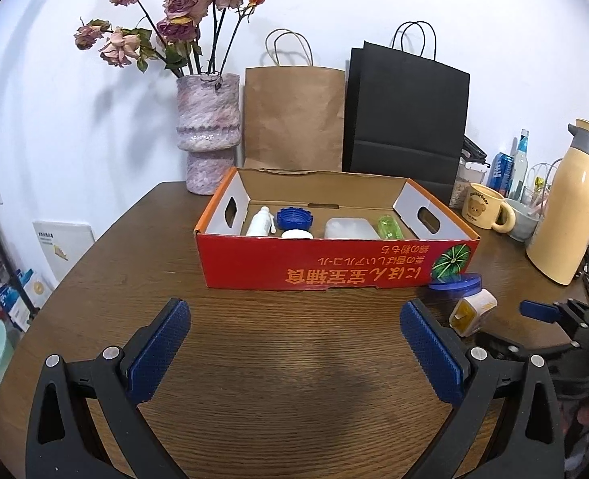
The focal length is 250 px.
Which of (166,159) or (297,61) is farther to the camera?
(166,159)

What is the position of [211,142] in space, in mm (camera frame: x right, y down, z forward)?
(-148, -171, 403)

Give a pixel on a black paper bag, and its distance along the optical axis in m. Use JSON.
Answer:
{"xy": [407, 113], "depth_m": 0.394}

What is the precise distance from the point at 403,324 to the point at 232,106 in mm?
444

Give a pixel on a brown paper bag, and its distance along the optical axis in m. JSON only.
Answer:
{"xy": [294, 117], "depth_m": 0.440}

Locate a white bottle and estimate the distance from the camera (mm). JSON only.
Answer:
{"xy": [261, 222], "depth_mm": 332}

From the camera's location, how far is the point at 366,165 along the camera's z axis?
44.5cm

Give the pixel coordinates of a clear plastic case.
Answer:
[351, 228]

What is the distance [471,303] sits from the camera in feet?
0.641

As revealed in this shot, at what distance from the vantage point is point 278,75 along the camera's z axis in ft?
1.338

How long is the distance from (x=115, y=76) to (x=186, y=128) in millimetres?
331

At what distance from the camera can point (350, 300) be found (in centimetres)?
25.6

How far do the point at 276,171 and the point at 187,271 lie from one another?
228 millimetres

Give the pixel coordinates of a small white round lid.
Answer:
[297, 234]

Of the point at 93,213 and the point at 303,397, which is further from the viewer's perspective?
the point at 93,213

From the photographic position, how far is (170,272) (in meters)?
0.270

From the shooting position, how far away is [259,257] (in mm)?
232

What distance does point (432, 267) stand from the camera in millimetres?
257

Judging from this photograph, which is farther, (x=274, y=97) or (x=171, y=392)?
(x=274, y=97)

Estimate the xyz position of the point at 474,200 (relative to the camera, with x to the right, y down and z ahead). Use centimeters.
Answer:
(39.0, -8.0, 43.0)

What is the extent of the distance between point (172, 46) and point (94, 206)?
0.545 meters

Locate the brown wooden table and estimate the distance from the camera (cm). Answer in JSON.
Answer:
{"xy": [280, 375], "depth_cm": 17.8}

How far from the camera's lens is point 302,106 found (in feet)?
1.410
